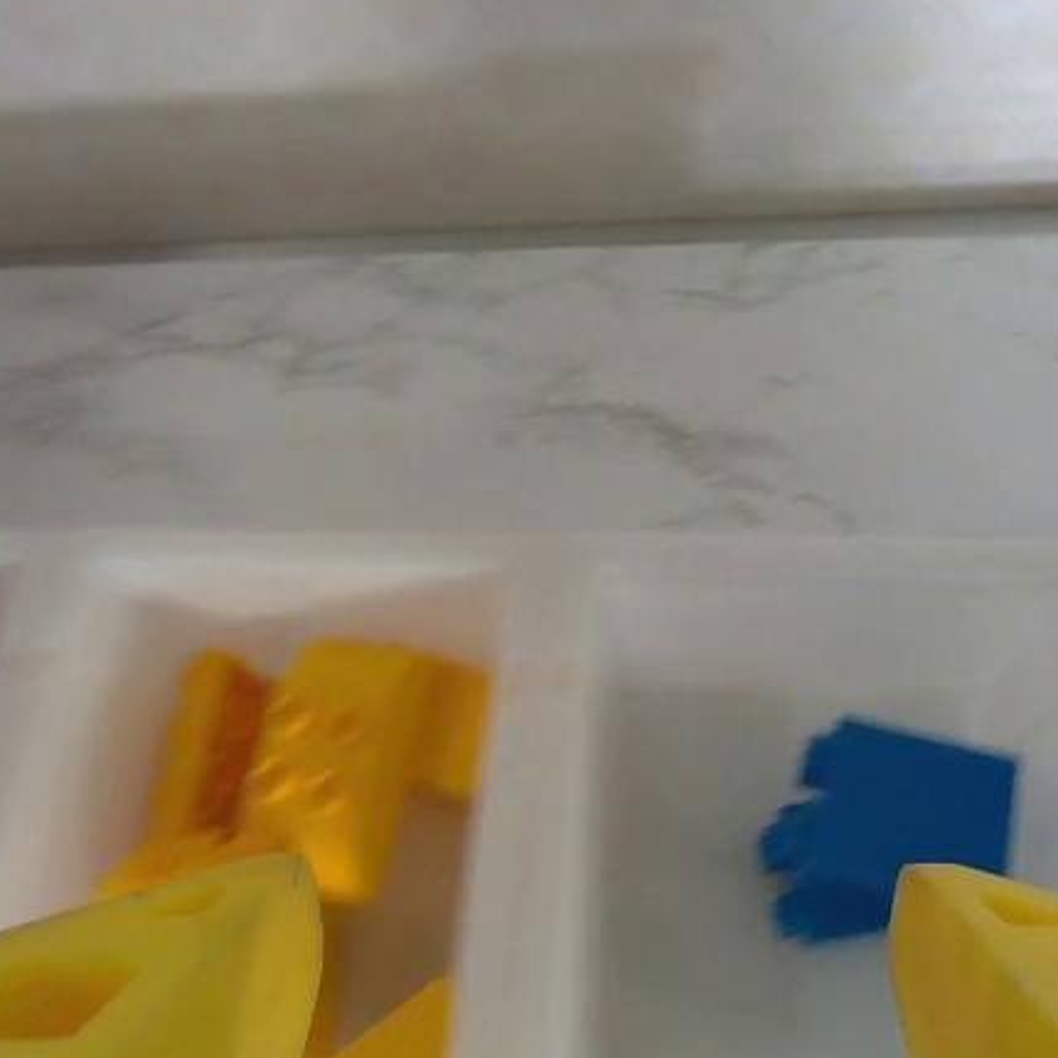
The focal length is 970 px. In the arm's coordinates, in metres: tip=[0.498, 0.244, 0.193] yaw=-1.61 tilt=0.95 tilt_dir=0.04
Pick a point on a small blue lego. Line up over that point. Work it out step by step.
Small blue lego: at (904, 798)
Going straight down, the gripper lands at: (680, 1021)
Gap right in the picture ~ 0.051 m
Gap up in the picture ~ 0.038 m
Picture right, in the arm's axes = (cos(yaw), sin(yaw)) = (cos(-1.61), sin(-1.61)) = (-0.039, -0.999)
Picture up, in the arm's axes = (-sin(yaw), cos(yaw)) = (0.999, -0.039)
Move = gap right * picture right + gap up * picture up = 0.051 * (-0.039, -0.999) + 0.038 * (0.999, -0.039) = (0.036, -0.052) m
Goal = tip + move = (0.498, 0.244) + (0.036, -0.052) = (0.534, 0.192) m
Length of the move = sqrt(0.036**2 + (-0.052)**2) = 0.063 m
Lined up to begin with (within 0.02 m)? 0.063 >= 0.02, so no
